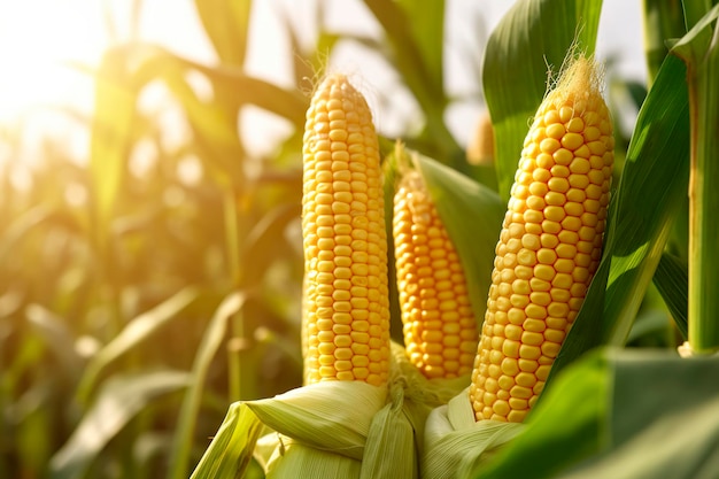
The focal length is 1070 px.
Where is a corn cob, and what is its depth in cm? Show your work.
Location: (546, 244)
Opposite edges: (501, 419), (590, 61)
Apparent span = sqrt((590 - 501)**2 + (419 - 61)**2) = 369 px
True span ~ 18.4 cm
Distance from the camera = focal length * true span / apparent span = 1070 * 18.4 / 369 = 53.4 cm
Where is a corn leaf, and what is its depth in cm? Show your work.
Location: (636, 218)
Opposite edges: (540, 398), (681, 63)
Apparent span = sqrt((681 - 540)**2 + (398 - 63)**2) = 363 px
True span ~ 17.8 cm
Distance from the camera = focal length * true span / apparent span = 1070 * 17.8 / 363 = 52.5 cm
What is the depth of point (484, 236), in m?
0.614
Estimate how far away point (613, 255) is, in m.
0.527
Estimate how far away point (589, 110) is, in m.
0.530
